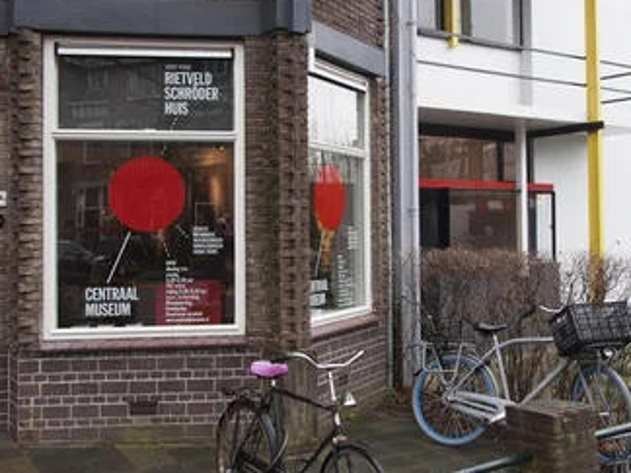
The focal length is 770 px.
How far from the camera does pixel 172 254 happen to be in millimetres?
6310

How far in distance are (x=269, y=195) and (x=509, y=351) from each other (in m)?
2.53

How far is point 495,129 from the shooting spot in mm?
12111

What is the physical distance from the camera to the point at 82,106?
6171mm

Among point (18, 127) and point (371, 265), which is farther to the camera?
point (371, 265)

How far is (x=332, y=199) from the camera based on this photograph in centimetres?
729

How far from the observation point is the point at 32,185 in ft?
19.6

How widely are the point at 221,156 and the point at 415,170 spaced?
267cm

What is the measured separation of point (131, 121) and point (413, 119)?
3.30m

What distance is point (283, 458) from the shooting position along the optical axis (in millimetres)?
4423

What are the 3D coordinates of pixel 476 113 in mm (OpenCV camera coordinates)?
(2243, -1717, 10754)

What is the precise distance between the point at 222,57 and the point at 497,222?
6.47m

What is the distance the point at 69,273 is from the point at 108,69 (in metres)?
1.67

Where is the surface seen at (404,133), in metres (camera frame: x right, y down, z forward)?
(0.95, -1.10, 8.22)

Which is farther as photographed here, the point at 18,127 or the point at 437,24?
the point at 437,24

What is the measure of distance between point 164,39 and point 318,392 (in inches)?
126

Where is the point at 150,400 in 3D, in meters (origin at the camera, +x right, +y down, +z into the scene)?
(-1.29, 1.28, 6.14)

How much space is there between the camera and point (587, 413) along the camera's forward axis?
3877mm

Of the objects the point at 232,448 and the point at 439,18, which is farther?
the point at 439,18

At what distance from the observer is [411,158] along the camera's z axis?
8.25 metres

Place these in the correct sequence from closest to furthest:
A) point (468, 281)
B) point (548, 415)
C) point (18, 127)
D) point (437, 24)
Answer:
point (548, 415) < point (18, 127) < point (468, 281) < point (437, 24)

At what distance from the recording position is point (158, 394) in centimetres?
614

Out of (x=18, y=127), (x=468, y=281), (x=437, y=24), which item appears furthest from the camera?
(x=437, y=24)
